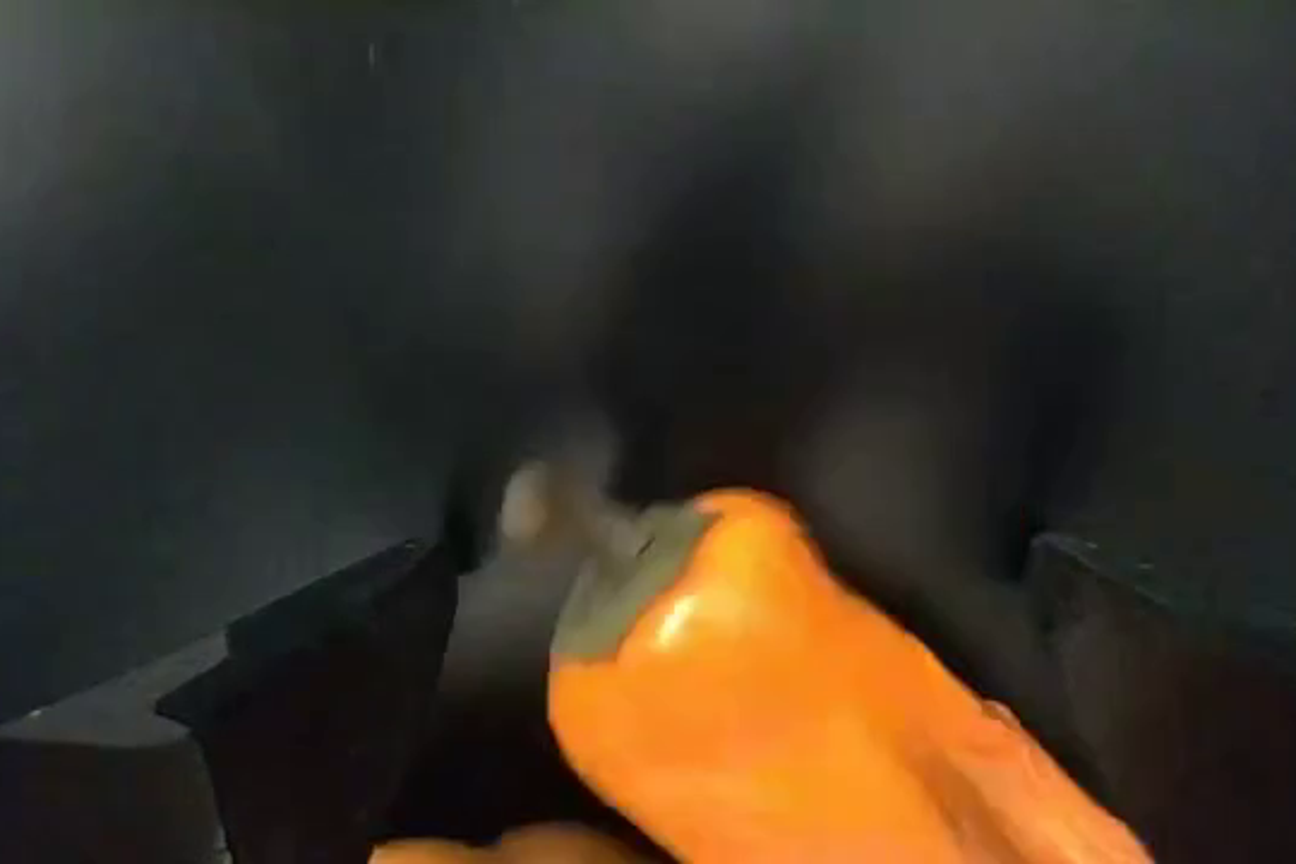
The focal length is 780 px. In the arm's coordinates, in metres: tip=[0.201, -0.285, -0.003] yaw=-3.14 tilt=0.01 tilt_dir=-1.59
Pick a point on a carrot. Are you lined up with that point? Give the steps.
Carrot: pixel (795, 697)
Spot straight below the gripper: (751, 575)
Offset right in the image ~ 0.003 m
Offset up in the image ~ -0.004 m
Image right, in the arm's axes = (cos(yaw), sin(yaw)) = (cos(-3.14), sin(-3.14)) = (-1.000, -0.002)
Image up, in the arm's axes = (-sin(yaw), cos(yaw)) = (0.002, -1.000)
Move = offset right * image right + offset up * image up = 0.003 * (-1.000, -0.002) + (-0.004) * (0.002, -1.000) = (-0.003, 0.004) m
Goal = tip + move = (0.201, -0.285) + (-0.003, 0.004) = (0.198, -0.281) m
Length of the move = sqrt((-0.003)**2 + 0.004**2) = 0.005 m
Lined up (within 0.02 m)? 0.005 < 0.02, so yes
